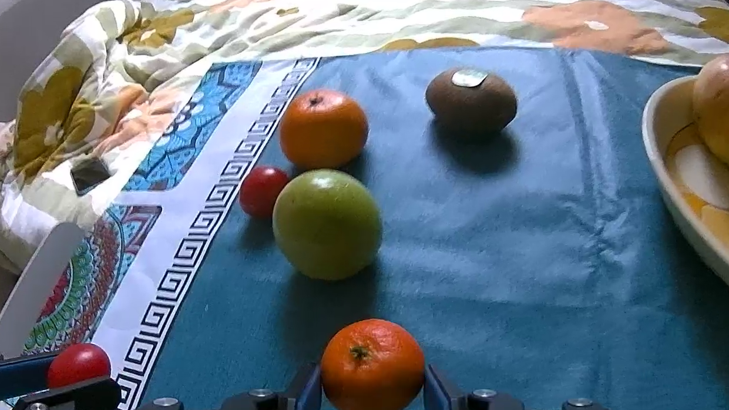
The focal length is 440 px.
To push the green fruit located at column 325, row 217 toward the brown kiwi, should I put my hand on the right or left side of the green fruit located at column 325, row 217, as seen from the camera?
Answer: Left
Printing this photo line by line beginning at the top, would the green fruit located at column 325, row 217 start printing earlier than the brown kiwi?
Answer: No
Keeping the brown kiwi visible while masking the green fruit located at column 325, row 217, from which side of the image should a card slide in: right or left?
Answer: Left
